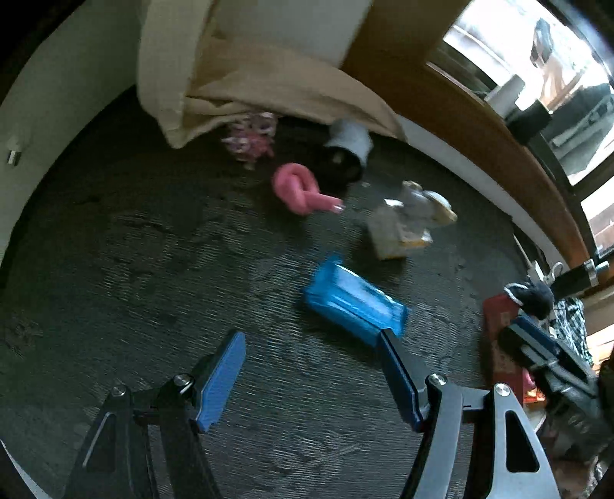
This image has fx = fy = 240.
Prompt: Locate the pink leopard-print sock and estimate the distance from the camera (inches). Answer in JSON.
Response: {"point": null, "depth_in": null}

Prompt: Say the depth of the blue packet. In inches, please. Answer in JSON.
Response: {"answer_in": 7.8}

Prompt: Where in the image do you see the beige curtain, and how far from the camera (in inches)? Answer in JSON.
Response: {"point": [245, 76], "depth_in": 8.6}

